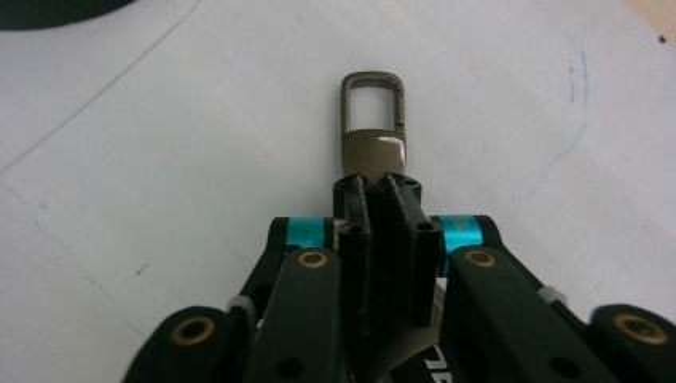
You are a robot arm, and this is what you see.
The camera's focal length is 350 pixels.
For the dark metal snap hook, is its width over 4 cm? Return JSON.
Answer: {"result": false}
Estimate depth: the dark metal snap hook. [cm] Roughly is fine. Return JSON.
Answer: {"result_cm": 12}
